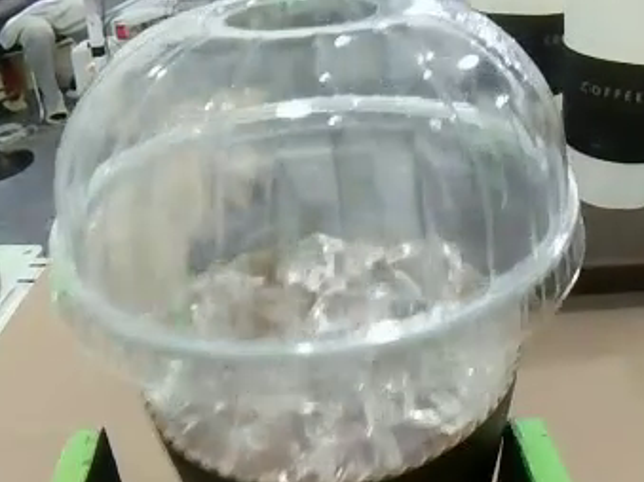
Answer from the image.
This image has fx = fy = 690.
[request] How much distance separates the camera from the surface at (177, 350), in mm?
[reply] About 85 mm from the camera.
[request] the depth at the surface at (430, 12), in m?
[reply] Depth: 0.103 m.
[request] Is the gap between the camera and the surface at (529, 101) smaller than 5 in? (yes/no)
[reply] Yes.
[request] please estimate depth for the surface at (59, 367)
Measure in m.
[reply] Maybe 0.315 m.
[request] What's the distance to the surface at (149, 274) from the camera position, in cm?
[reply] I'd say 9.3 cm.
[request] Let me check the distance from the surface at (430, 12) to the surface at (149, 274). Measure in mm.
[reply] Somewhere around 58 mm.
